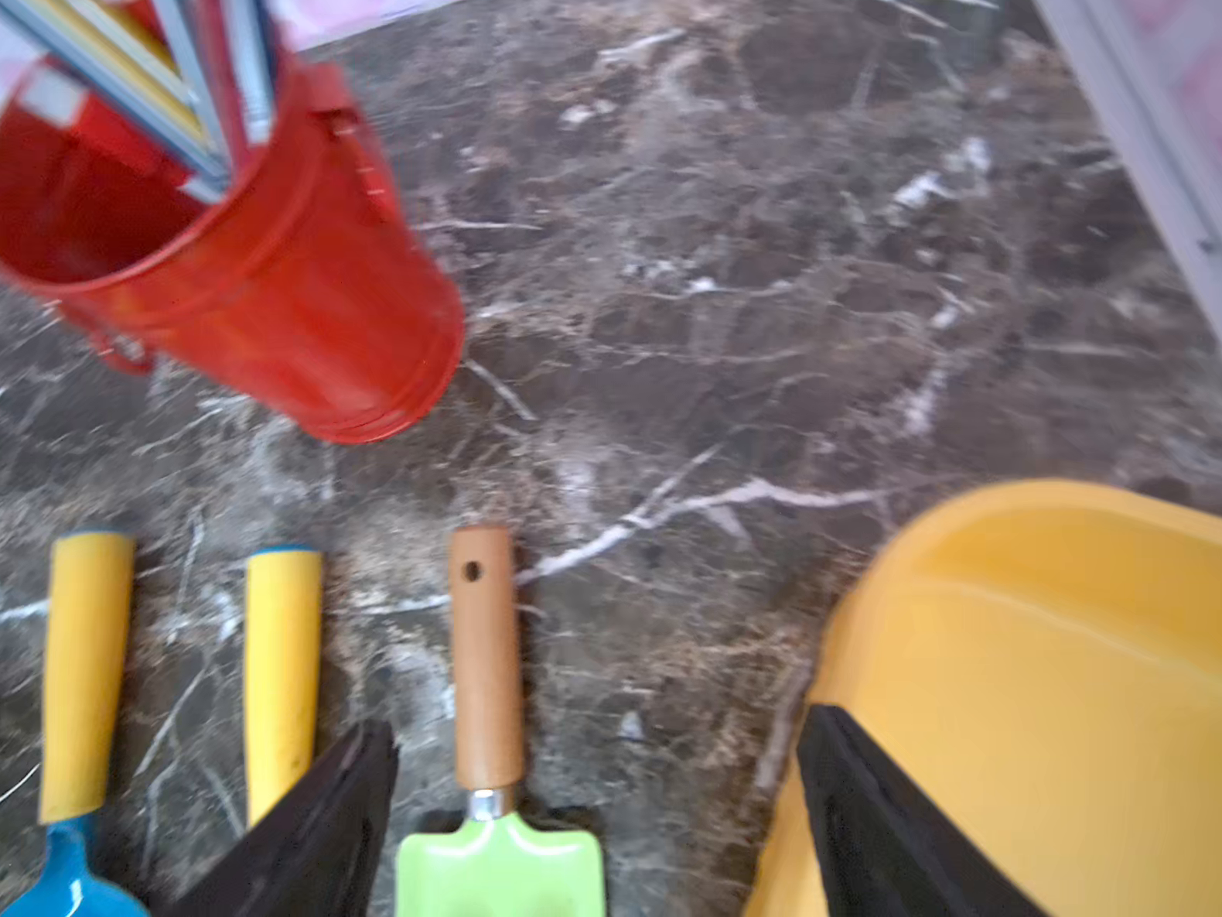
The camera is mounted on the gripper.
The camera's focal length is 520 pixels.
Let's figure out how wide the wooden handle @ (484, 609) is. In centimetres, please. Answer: Approx. 2.2 centimetres
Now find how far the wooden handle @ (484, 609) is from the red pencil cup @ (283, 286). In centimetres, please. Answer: Approx. 11.1 centimetres
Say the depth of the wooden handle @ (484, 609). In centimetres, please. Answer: Approx. 17.7 centimetres
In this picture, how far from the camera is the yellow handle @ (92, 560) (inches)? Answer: Approx. 8.4 inches
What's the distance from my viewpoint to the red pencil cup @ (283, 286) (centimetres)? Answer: Approx. 14.7 centimetres
